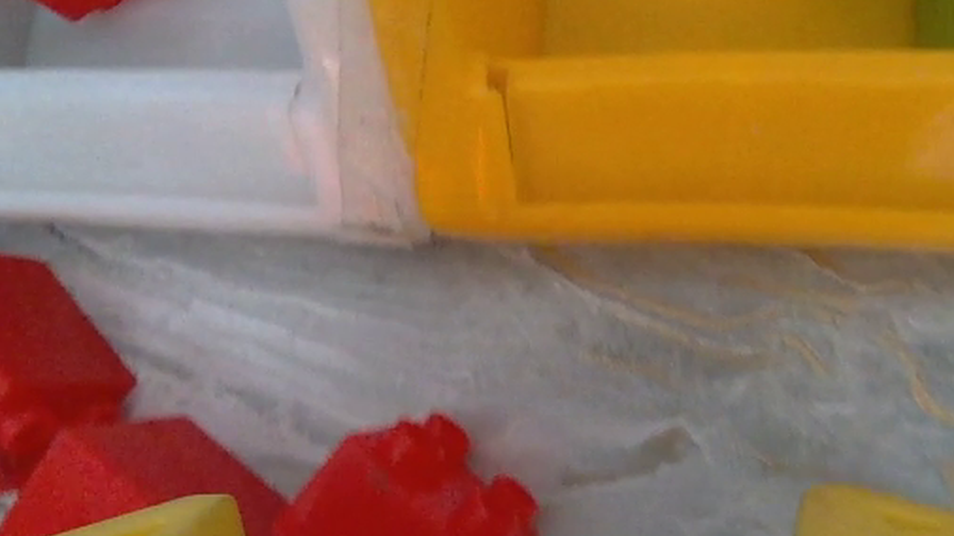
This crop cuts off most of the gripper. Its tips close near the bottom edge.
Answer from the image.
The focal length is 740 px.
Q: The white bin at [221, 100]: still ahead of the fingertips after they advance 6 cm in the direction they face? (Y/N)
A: N.
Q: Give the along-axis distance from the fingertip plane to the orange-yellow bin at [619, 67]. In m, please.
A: Approximately 0.024 m.
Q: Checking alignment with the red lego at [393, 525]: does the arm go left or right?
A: Left.
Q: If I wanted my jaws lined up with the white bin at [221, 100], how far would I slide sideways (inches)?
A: Left by 1.7 in.
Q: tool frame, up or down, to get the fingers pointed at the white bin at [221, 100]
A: Up.
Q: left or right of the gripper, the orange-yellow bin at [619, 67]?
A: Right.
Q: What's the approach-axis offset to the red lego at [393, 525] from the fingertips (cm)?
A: Approximately 0.9 cm.
